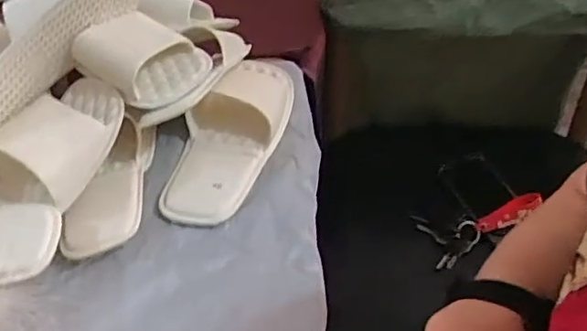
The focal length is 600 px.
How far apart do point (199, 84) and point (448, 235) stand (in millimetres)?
434

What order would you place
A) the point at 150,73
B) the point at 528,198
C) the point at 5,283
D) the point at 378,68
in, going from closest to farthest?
the point at 5,283 < the point at 150,73 < the point at 528,198 < the point at 378,68

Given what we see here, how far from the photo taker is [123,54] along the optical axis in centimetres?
61.0

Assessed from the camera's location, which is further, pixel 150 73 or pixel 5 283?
pixel 150 73

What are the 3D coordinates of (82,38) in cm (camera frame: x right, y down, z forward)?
(-20.8, -12.5, 59.4)

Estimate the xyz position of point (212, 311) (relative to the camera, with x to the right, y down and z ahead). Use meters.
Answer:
(-0.069, 0.124, 0.514)

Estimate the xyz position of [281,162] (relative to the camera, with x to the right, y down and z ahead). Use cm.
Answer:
(-1.3, -0.3, 63.2)

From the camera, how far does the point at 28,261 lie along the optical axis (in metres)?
0.50

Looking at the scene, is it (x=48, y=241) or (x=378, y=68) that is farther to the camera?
(x=378, y=68)

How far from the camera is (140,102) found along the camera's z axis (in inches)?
22.95

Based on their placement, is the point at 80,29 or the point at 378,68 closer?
the point at 80,29

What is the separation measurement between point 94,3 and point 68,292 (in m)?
0.28

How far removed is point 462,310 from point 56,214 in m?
0.36

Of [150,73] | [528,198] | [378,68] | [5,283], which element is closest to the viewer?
[5,283]

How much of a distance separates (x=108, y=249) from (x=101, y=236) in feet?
0.05

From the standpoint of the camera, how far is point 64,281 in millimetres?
521

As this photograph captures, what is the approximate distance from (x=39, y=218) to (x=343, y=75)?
1.961 feet

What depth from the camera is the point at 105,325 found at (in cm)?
49.4

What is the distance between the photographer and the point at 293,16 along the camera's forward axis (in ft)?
3.90

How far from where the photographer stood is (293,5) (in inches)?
46.04

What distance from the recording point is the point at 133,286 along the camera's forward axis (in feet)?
1.73

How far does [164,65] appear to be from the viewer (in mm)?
616

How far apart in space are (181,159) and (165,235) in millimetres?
104
